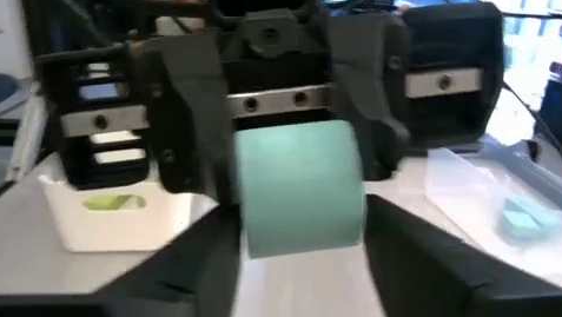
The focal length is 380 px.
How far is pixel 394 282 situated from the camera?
0.09 m

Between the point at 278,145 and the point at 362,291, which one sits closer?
the point at 278,145

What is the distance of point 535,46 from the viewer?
407.9cm

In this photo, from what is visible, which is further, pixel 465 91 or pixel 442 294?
pixel 465 91

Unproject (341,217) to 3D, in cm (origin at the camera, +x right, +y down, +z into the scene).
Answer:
(1.5, 1.4, 9.4)

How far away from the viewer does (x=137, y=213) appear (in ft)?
1.16

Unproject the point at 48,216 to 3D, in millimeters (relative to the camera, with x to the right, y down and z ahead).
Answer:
(-260, 65, 424)

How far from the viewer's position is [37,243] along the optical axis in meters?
0.38

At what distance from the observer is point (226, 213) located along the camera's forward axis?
9.1 cm

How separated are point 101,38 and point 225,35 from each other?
17.89 inches

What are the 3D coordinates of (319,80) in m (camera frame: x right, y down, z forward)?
(0.016, -0.032, 0.156)

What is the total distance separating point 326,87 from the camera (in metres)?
0.15

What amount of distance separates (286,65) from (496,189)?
328mm

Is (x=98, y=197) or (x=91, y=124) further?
(x=98, y=197)

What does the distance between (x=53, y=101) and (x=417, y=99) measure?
0.482 feet

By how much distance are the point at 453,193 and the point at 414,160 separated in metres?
0.16

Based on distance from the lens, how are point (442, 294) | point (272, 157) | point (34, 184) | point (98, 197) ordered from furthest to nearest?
1. point (34, 184)
2. point (98, 197)
3. point (272, 157)
4. point (442, 294)

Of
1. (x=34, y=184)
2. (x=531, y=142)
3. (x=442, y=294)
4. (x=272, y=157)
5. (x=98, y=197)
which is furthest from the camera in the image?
(x=531, y=142)

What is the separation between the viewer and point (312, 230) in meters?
0.10

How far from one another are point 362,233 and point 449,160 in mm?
404

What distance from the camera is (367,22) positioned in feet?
0.44

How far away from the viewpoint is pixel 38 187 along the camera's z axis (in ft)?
1.56

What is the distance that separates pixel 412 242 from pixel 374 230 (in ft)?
0.06
